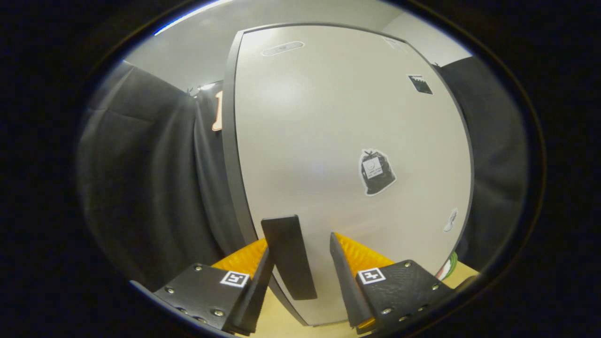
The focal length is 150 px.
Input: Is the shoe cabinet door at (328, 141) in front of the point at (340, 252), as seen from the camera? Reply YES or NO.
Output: NO
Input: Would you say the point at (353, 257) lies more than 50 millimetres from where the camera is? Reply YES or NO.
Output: YES
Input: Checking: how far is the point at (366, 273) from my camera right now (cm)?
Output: Around 6.4 centimetres.
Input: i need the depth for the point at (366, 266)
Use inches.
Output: Maybe 3.1 inches.
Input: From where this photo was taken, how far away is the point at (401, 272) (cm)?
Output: 5.5 centimetres or so.
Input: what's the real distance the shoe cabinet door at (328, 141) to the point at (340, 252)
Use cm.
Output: Around 11.3 centimetres.
